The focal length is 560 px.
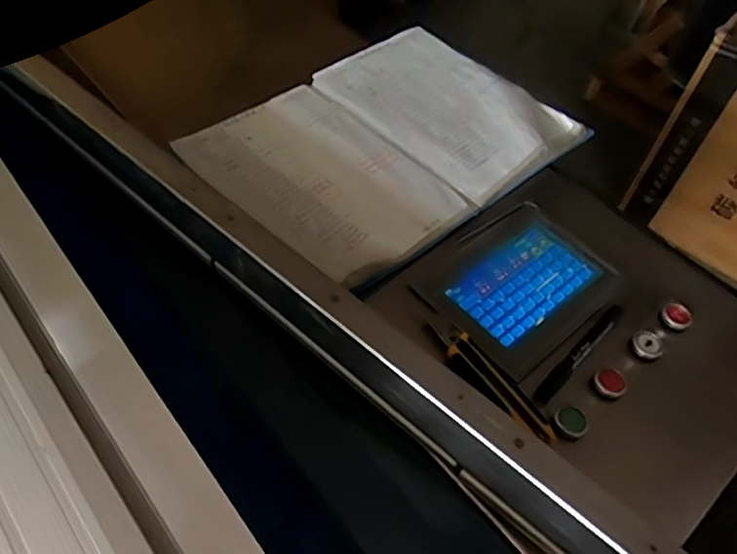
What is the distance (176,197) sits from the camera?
0.51 meters

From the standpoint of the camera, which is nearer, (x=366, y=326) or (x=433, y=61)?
(x=366, y=326)

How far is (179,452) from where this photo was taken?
1.480ft

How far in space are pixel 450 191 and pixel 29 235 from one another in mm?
451

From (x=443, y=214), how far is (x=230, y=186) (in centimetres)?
24.2

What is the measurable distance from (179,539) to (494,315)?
13.37 inches

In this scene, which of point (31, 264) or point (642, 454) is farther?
point (31, 264)

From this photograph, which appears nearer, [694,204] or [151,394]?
[151,394]

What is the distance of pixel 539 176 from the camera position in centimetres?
68.1

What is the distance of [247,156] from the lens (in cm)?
66.9

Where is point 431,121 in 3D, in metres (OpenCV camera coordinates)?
(0.081, -0.201, 0.723)

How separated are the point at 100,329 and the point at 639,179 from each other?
1.59 meters

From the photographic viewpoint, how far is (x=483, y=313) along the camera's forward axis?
0.56 m

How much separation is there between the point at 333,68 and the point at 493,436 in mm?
578

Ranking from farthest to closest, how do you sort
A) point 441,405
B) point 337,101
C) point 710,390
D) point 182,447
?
point 337,101, point 710,390, point 182,447, point 441,405

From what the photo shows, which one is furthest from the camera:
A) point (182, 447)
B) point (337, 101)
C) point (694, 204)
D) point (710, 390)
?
point (694, 204)

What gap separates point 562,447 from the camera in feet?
1.53

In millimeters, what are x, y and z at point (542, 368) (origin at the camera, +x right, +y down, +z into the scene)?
(159, 83, 510)

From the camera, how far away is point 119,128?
554 mm

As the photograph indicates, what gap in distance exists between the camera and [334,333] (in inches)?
17.48

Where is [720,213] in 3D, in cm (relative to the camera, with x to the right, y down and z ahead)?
(95.2, -17.3, 150.8)

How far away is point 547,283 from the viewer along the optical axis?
58.6 centimetres

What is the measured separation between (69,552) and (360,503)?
212 millimetres
